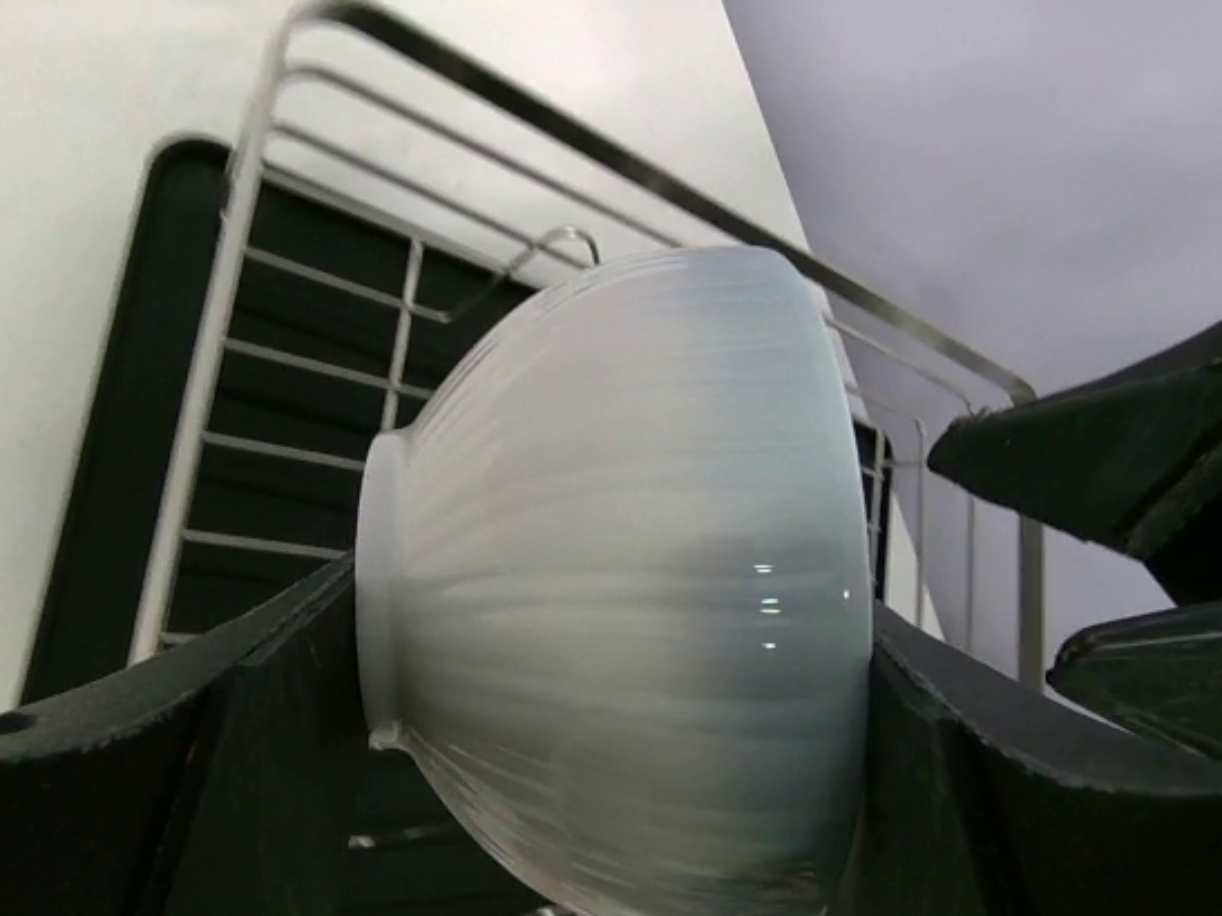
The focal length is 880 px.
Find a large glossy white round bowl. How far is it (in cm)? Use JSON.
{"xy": [617, 611], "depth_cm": 10.3}
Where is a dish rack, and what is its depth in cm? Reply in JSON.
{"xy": [374, 123], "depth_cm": 36.9}
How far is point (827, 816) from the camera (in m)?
0.104
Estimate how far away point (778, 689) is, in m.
0.100
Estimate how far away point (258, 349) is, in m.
0.290
